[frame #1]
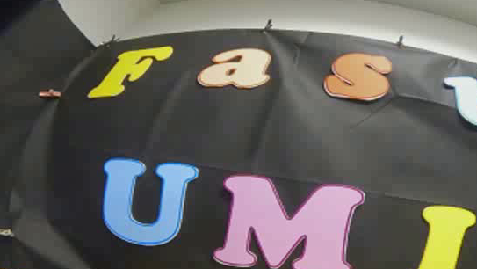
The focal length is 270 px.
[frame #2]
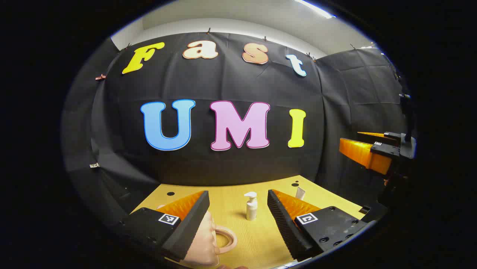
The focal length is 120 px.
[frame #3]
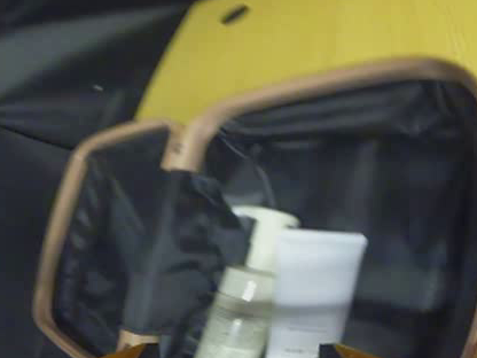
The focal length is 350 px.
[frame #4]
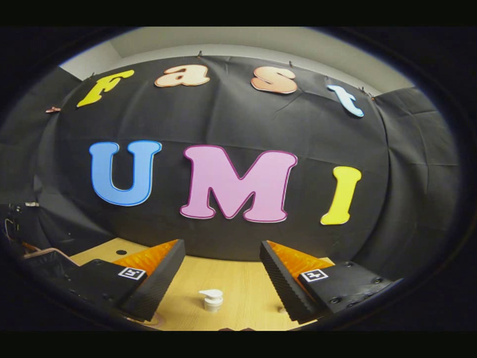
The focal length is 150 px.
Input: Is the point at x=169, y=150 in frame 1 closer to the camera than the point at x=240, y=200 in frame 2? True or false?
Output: False.
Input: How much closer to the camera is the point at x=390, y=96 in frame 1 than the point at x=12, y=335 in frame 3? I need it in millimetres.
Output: 125
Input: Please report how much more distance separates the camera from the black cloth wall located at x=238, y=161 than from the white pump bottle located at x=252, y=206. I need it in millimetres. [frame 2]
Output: 336
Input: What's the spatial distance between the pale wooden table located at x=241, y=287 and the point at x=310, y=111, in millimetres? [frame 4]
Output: 817
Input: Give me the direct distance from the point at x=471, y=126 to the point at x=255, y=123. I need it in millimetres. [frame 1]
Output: 634
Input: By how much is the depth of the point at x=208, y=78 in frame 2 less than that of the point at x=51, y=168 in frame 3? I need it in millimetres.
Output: 105
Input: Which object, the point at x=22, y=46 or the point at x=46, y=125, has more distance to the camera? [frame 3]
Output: point at x=46, y=125
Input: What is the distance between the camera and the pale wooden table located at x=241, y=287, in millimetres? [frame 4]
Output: 417
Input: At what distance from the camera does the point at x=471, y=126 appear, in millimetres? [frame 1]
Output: 565
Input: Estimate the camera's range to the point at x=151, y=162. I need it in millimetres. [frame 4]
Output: 441
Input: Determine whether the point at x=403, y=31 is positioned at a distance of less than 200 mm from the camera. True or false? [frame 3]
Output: False.
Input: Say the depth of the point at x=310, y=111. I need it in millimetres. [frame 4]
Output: 480
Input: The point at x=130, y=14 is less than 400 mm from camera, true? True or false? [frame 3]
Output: False.
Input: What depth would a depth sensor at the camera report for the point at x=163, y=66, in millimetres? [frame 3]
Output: 602
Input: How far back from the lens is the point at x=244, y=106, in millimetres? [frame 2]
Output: 713
